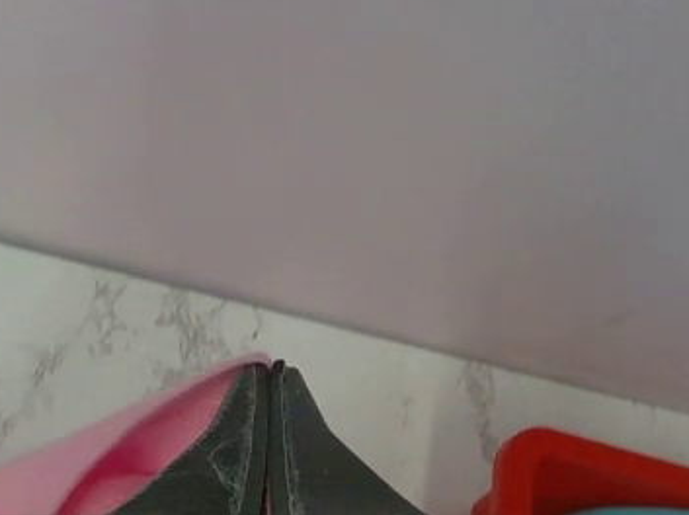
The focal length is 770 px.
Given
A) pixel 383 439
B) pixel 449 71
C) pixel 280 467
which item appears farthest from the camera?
pixel 383 439

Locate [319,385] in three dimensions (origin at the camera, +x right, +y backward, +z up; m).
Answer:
(-0.014, -0.401, -0.068)

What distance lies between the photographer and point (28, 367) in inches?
14.32

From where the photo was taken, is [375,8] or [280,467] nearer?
[280,467]

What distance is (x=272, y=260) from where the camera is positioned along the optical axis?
1.233 feet

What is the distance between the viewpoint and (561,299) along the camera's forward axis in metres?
0.37

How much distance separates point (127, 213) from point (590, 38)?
21.8cm

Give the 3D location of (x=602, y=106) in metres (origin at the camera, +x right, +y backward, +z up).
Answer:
(0.086, -0.265, 0.050)

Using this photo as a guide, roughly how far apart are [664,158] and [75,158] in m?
0.24

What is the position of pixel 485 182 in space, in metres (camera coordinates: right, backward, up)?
(0.054, -0.305, 0.029)

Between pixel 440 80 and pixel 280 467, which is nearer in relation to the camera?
pixel 280 467

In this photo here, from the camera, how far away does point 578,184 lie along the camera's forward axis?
0.30m

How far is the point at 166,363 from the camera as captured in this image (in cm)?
38.4

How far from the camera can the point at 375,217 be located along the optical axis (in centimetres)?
33.5

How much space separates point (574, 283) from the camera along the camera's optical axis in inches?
14.03

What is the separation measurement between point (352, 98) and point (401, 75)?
0.02m

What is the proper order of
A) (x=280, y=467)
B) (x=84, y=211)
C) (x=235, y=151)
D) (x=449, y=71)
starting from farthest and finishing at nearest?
(x=84, y=211)
(x=235, y=151)
(x=449, y=71)
(x=280, y=467)

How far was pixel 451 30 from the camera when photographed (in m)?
0.25

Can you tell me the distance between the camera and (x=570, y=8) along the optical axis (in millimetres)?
234

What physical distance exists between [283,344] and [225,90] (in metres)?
0.17

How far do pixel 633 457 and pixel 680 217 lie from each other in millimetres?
108

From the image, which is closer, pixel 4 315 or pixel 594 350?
pixel 4 315
